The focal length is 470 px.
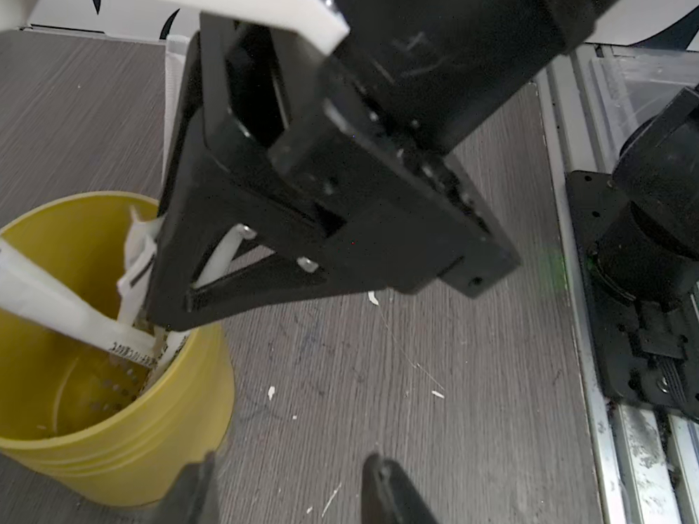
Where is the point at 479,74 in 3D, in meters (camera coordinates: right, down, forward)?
(0.027, -0.038, 0.102)

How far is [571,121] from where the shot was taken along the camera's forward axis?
526mm

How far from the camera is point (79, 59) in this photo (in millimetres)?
543

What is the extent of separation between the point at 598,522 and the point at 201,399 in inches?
9.74

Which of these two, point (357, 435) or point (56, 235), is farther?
point (357, 435)

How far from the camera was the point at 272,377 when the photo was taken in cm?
34.3

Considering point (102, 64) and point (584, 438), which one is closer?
point (584, 438)

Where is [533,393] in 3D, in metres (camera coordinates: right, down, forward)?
(0.124, 0.083, 0.359)

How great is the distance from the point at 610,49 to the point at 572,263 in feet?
1.08

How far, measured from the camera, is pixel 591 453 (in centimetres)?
34.1

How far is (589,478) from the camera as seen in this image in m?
0.33

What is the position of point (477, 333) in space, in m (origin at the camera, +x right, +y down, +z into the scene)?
(0.093, 0.049, 0.380)

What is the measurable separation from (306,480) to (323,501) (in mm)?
15

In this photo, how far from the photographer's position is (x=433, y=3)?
0.09 meters

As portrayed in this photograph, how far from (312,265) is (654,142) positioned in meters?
0.27

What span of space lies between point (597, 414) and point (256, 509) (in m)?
0.23

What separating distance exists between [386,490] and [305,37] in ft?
0.26

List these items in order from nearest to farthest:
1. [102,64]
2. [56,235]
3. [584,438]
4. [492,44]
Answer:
[492,44] < [56,235] < [584,438] < [102,64]

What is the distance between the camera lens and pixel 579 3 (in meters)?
0.10

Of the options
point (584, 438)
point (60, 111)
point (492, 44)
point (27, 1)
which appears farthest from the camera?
point (60, 111)

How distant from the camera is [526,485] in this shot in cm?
32.5

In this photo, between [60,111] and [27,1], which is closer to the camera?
[27,1]

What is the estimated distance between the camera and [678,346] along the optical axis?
369mm
